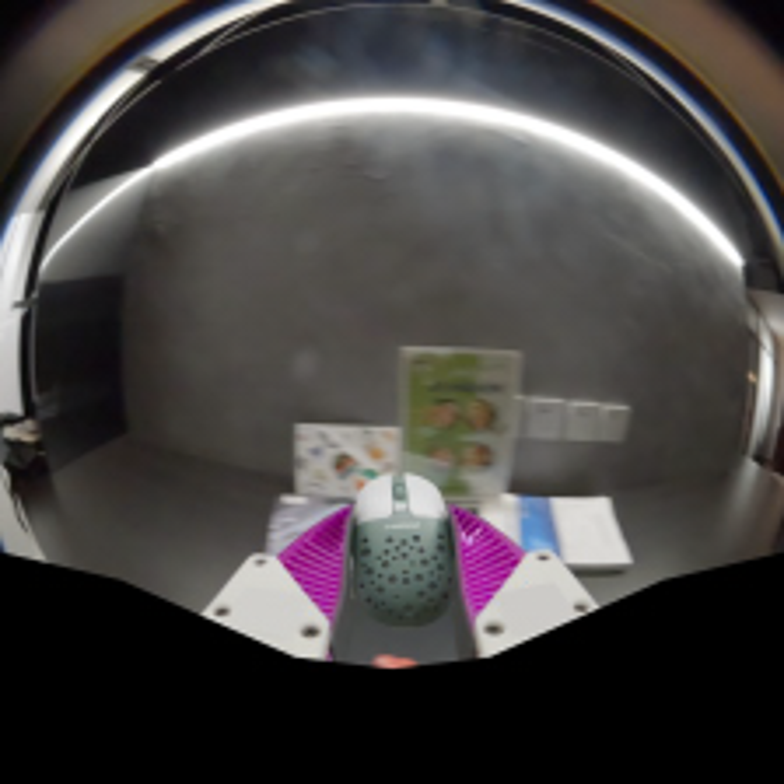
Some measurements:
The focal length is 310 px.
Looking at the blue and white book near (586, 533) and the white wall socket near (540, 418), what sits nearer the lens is the blue and white book.
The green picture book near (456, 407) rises 314 mm from the work surface.
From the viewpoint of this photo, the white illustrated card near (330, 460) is 613 mm away.
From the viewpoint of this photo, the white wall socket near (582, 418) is 598 mm away.
